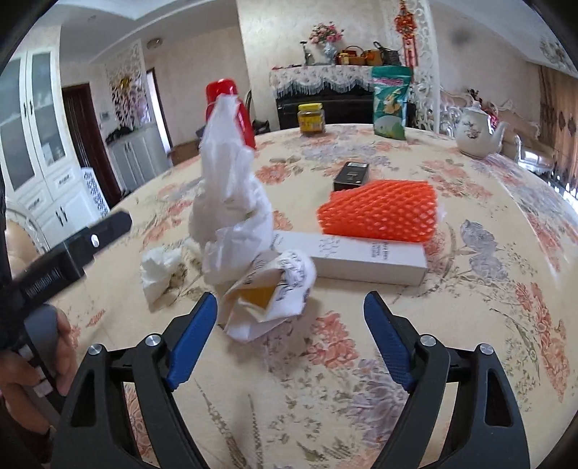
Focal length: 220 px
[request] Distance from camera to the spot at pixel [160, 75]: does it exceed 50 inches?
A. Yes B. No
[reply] A
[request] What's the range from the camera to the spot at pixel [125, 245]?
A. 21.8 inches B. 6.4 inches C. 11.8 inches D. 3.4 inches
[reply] C
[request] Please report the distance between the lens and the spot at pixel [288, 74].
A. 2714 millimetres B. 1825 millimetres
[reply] B
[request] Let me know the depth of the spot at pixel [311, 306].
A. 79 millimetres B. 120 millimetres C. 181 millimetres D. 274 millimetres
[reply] C
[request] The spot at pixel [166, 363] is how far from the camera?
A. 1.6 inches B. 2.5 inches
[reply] B
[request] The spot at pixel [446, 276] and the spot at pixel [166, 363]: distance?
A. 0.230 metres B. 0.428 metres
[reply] A
